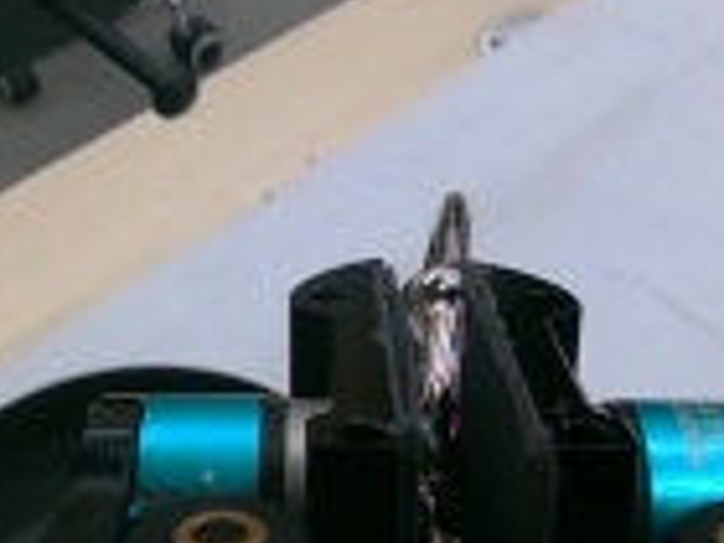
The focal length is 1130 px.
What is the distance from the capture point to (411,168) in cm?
43.8

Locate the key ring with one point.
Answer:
(452, 235)

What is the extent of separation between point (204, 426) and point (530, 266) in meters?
0.331

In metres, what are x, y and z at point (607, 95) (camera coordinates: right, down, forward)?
(0.102, -0.073, 0.475)

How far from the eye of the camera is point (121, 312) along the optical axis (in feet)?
1.262

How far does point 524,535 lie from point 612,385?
0.306 m

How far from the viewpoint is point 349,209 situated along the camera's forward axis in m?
0.422

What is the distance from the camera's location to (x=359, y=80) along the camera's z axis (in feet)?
1.630

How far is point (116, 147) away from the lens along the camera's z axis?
1.517 feet

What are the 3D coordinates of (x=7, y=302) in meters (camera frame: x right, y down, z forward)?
(-0.129, 0.011, 0.403)

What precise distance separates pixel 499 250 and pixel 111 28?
9.53 inches

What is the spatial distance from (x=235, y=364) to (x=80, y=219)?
0.103 meters

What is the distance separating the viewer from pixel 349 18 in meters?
0.525

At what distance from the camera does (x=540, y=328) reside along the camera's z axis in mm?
101

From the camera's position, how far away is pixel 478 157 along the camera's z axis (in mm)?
445
